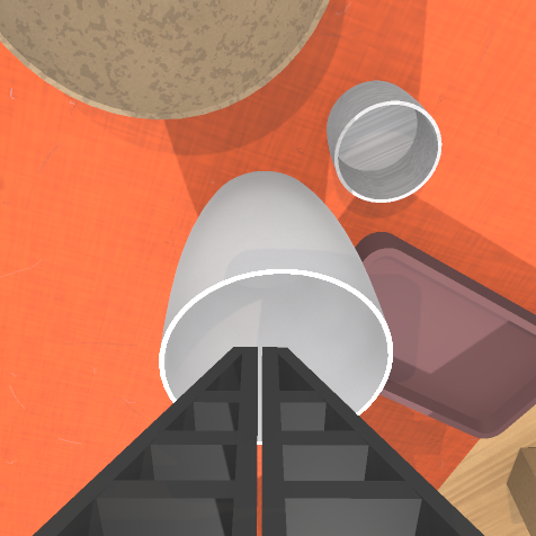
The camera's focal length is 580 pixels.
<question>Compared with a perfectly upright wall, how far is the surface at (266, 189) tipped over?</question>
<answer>8 degrees.</answer>
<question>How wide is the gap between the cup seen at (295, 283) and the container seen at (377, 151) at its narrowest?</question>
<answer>0.8 centimeters.</answer>
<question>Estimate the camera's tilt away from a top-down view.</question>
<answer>33 degrees.</answer>
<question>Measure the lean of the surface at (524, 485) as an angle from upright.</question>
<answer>0 degrees.</answer>
